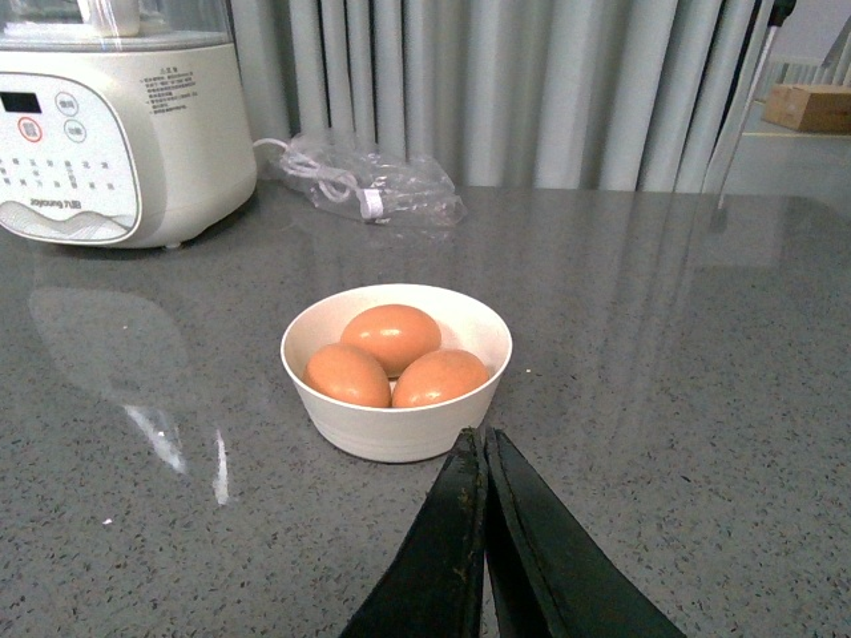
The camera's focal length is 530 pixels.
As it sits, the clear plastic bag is 2.4in tall.
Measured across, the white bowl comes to 4.2in.
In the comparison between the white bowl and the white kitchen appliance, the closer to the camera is the white bowl.
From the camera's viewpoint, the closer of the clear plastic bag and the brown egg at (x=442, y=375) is the brown egg.
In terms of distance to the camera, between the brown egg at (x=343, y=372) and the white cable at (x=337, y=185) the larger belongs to the white cable.
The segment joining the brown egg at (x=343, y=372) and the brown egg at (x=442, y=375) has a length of 1.9in.
